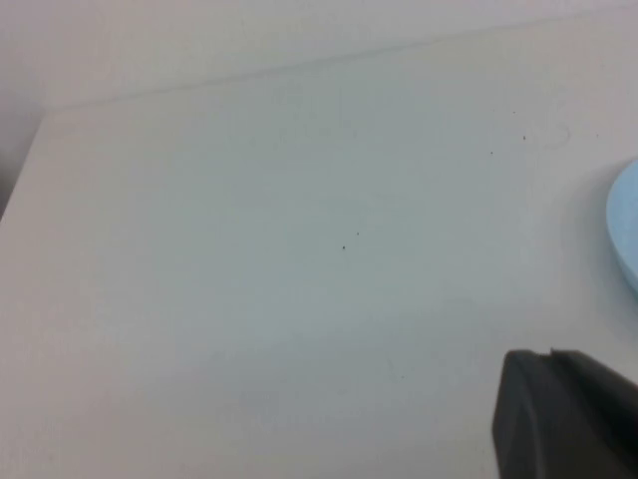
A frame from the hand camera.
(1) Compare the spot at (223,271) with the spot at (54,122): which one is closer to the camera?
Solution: The spot at (223,271).
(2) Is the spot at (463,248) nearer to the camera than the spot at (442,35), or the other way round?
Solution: The spot at (463,248).
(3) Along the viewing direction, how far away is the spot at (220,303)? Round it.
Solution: 36 centimeters.
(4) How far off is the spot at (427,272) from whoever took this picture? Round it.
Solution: 36 centimeters.
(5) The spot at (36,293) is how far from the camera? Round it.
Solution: 40 centimeters.
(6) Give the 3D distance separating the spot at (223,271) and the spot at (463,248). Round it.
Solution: 15 centimeters.
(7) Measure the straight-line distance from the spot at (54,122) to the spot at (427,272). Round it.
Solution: 41 centimeters.
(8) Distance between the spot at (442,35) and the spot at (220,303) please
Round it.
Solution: 36 centimeters.
